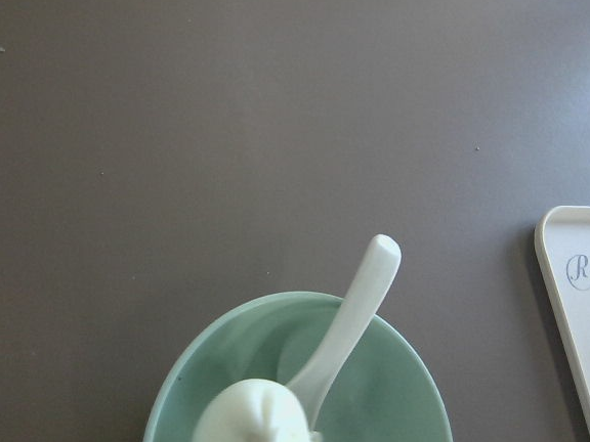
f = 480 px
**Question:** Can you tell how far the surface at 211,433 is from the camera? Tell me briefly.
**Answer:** Looks like 18.5 cm.

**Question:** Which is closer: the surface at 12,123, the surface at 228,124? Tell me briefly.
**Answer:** Looks like the surface at 12,123.

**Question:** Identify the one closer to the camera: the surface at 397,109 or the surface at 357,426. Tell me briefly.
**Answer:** Pretty sure it's the surface at 357,426.

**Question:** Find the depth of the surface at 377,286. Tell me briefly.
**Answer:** Looks like 21.7 cm.

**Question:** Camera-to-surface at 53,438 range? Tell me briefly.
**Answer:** Looks like 21.4 cm.

